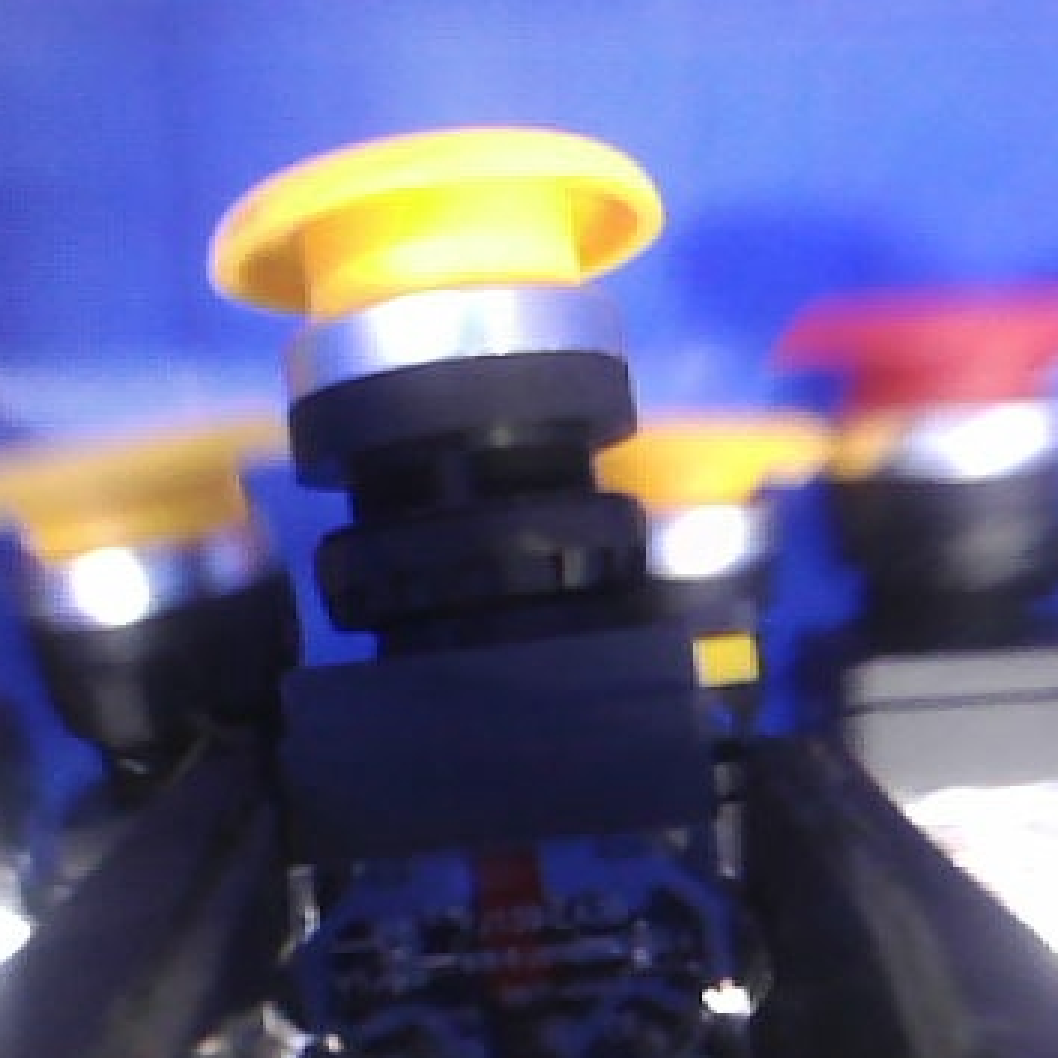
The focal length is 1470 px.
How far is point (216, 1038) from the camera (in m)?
0.084
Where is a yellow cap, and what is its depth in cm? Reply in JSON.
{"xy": [366, 225], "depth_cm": 12.1}
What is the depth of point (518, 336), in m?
0.114
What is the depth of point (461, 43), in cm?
18.9
